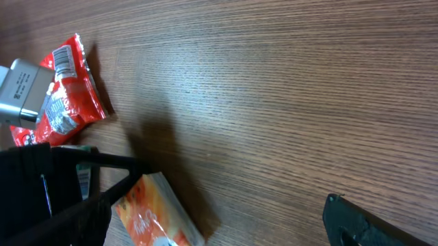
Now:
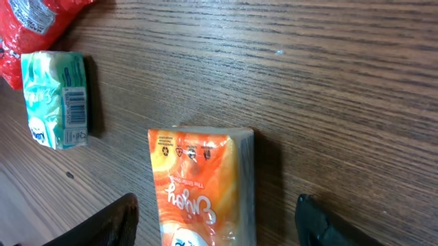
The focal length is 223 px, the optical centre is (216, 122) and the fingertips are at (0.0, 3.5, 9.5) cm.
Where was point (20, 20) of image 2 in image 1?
[53, 128]
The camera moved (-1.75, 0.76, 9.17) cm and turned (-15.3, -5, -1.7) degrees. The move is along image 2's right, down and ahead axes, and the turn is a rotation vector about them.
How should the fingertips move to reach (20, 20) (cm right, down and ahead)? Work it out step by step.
Match in image 1: (53, 128)
Lens distortion: small
Without the rotation = (53, 128) rotated by (15.3, 5, 1.7) degrees = (78, 64)
Disparity in x = 78 − 20 = 58 px
Pixels from centre = 78 − 216 = -138 px
Depth = (focal length × move right − pixels from centre × move ahead) ÷ disparity = (223 × (-1.75) − (-138) × 9.17) ÷ 58 = (-390.25 − (-1265.46)) ÷ 58 = 875.21 ÷ 58 = 15.1 cm
Right of the camera ≈ -13.5 cm
Down from the camera ≈ -7.0 cm
From the fingertips = (right, down, depth) − fingertips = (-13.5, -7.0, 15.1) − (0.0, 3.5, 9.5) = (-13.5, -10.5, 5.6) cm
Between the fingers? no
